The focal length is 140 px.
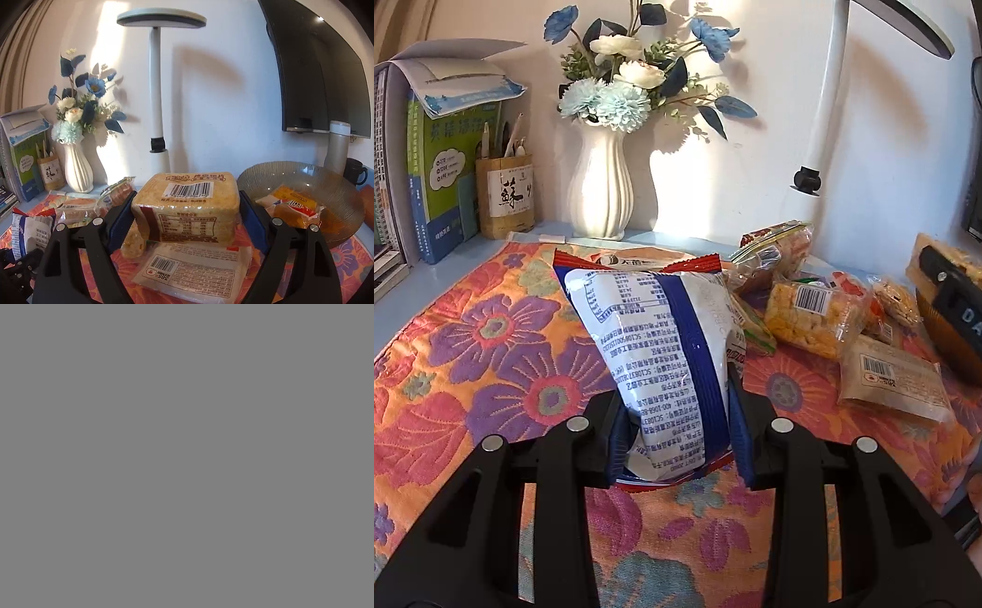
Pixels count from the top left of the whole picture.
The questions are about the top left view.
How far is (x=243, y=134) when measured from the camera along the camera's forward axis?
384 millimetres

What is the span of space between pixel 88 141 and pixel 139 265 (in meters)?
0.387

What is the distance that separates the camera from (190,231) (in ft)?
0.279

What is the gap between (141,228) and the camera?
9.2 centimetres

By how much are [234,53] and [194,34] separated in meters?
0.130

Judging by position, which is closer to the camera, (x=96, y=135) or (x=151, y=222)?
(x=151, y=222)

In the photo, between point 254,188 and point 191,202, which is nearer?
point 191,202

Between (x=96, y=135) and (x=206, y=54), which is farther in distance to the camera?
(x=96, y=135)

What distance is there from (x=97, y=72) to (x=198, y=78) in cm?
30.3

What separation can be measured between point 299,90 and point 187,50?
314mm

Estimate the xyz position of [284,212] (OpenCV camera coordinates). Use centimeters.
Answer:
(12.0, 7.2, 13.8)

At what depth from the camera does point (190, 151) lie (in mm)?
392

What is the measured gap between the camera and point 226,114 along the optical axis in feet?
1.214

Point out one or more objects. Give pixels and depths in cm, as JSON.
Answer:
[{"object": "flat packet", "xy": [194, 271], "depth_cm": 12.0}, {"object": "cracker pack", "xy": [187, 206], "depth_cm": 8.1}]

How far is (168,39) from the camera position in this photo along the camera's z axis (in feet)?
1.015

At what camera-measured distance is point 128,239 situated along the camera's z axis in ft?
0.455

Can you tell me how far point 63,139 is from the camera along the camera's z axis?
0.269 metres

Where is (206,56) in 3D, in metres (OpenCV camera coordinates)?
(0.052, -0.266, 0.327)
